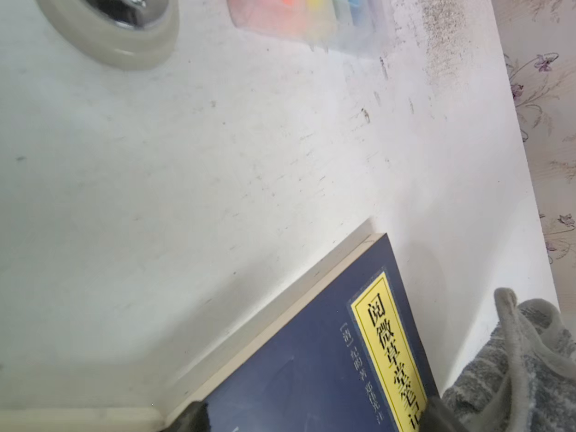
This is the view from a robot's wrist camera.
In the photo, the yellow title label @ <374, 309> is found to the right of the gripper.
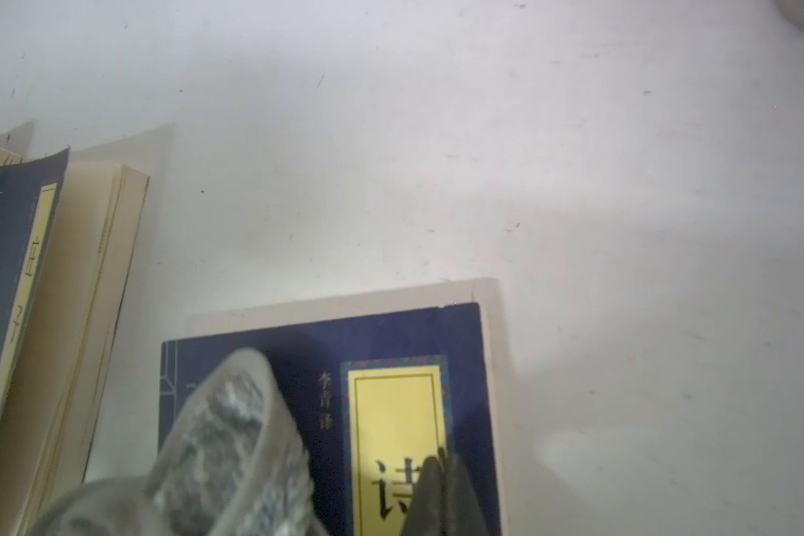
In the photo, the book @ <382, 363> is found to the left of the gripper.
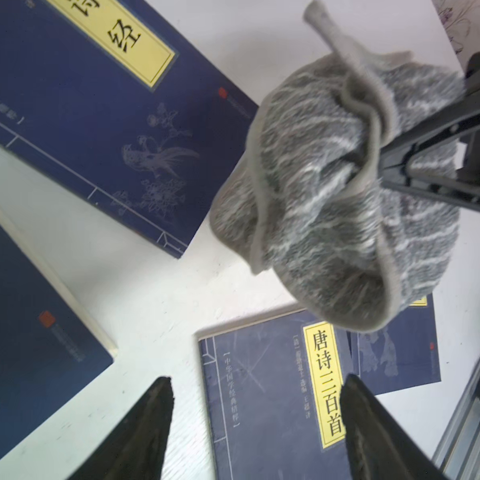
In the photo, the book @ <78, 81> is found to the left of the gripper.
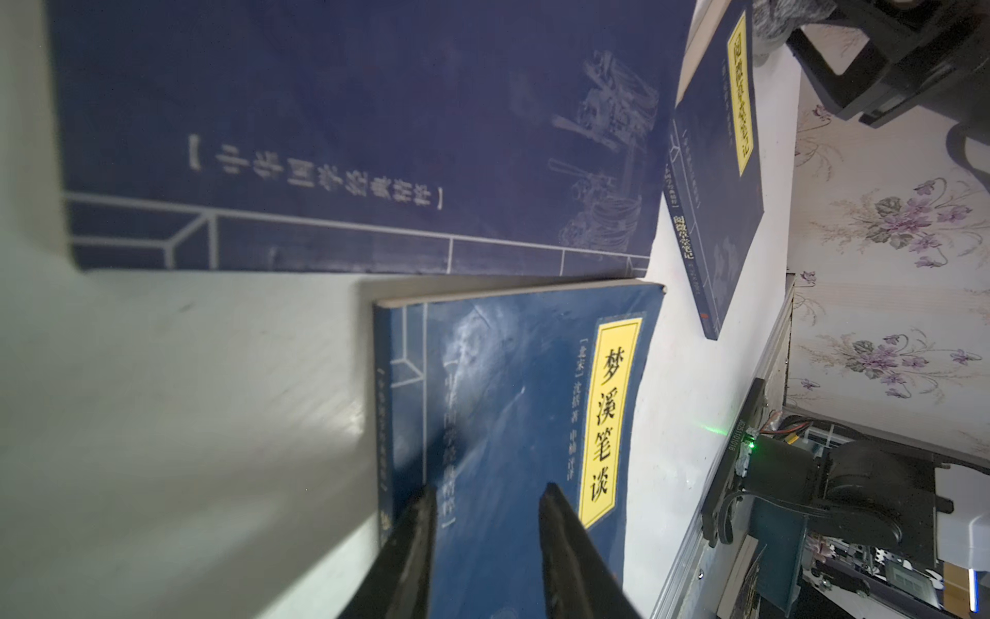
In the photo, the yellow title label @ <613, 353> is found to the right of the gripper.
